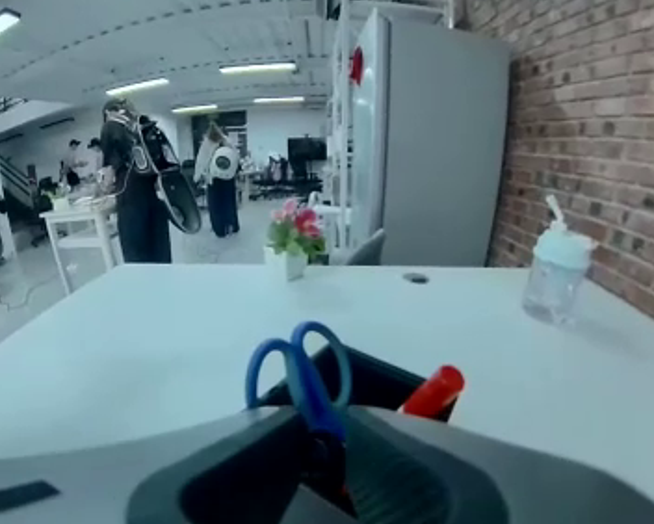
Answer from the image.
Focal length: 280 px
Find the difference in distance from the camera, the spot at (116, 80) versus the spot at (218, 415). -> roughly 3.3 metres
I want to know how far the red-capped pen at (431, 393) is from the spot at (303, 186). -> roughly 4.5 metres
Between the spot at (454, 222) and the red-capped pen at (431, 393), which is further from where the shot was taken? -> the spot at (454, 222)
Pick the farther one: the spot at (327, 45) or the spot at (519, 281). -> the spot at (327, 45)
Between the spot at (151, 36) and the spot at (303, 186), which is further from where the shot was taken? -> the spot at (303, 186)
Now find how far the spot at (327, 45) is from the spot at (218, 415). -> roughly 4.8 metres
